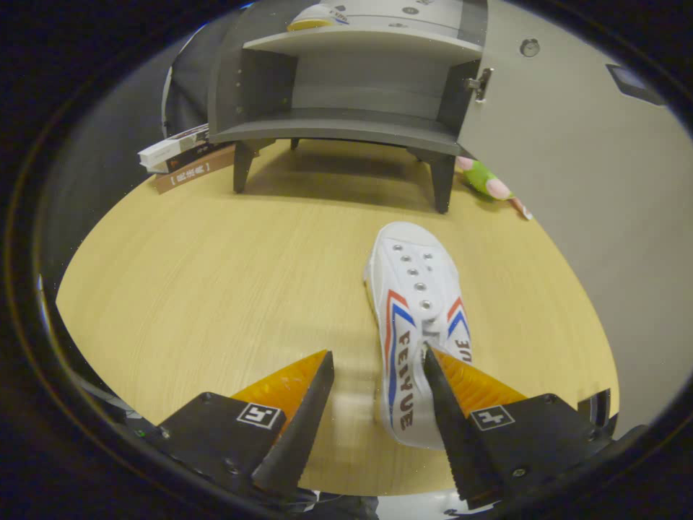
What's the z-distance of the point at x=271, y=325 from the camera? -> 18.9 cm
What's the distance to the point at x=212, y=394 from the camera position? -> 7.1 cm
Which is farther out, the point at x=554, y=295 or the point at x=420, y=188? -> the point at x=420, y=188
